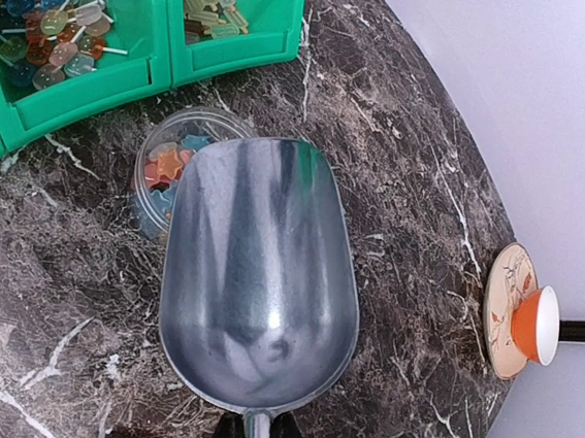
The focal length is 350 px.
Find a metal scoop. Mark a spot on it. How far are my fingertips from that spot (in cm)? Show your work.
Where the fingertips would meet: at (255, 426), depth ≈ 9.4 cm
Metal scoop: at (258, 311), depth ≈ 9.6 cm
Ahead = object depth − fingertip depth = 9.6 − 9.4 = 0.2 cm
Right of the fingertips ≈ 0.1 cm
Down from the fingertips ≈ -3.4 cm
Distance = √(ahead² + right² + down²) = √(0.2² + 0.1² + (-3.4)²) = 3.4 cm
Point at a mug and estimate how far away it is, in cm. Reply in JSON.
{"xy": [535, 319], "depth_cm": 36.9}
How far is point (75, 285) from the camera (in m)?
0.216
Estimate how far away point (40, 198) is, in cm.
21.0
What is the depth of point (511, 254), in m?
0.427
